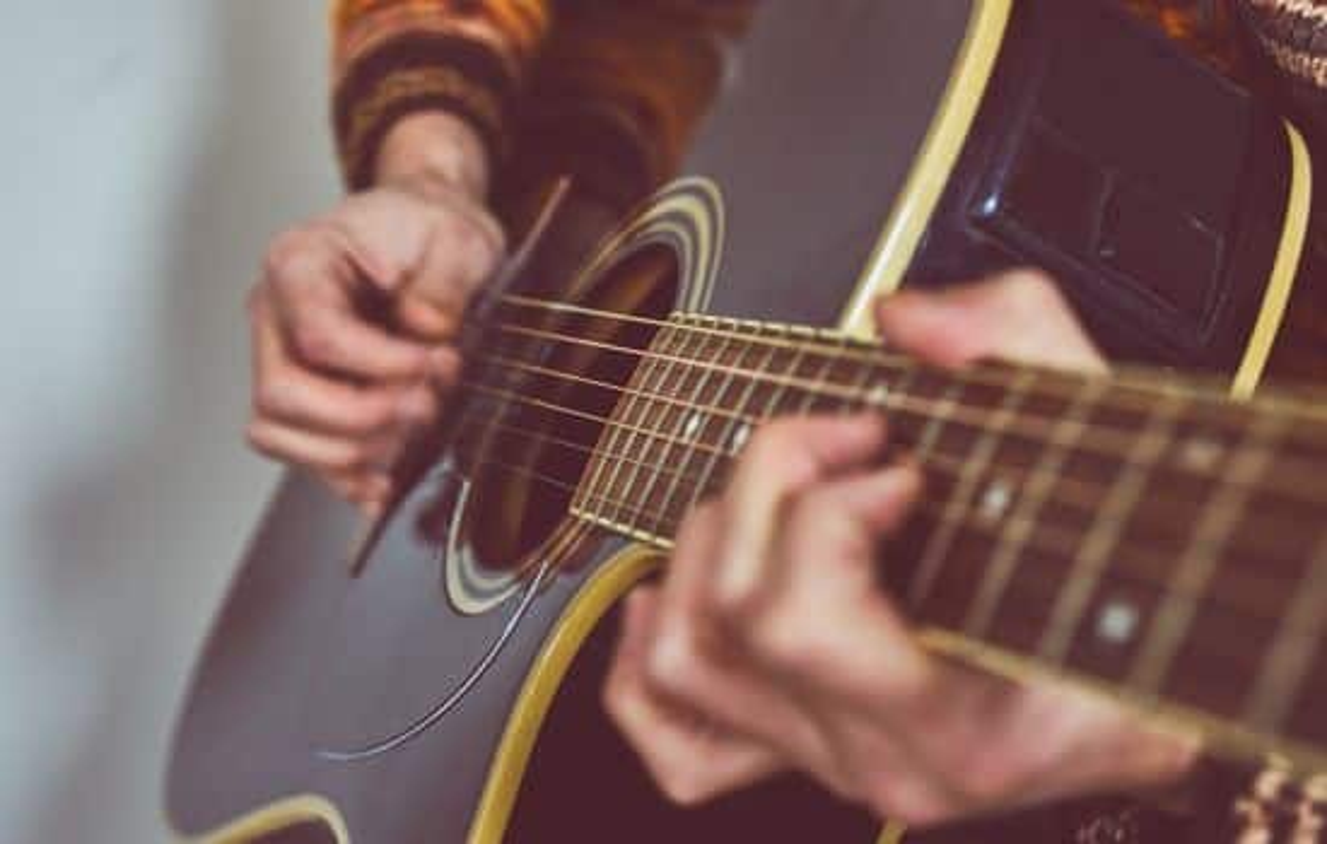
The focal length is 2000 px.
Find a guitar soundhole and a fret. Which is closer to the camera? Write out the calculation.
Guitar soundhole: pixel (553, 403), depth ≈ 58.0 cm
Fret: pixel (1205, 555), depth ≈ 33.8 cm
Comparison: 33.8 < 58.0
Answer: fret
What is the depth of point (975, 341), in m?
0.386
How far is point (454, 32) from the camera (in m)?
0.774
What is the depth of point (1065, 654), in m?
0.347
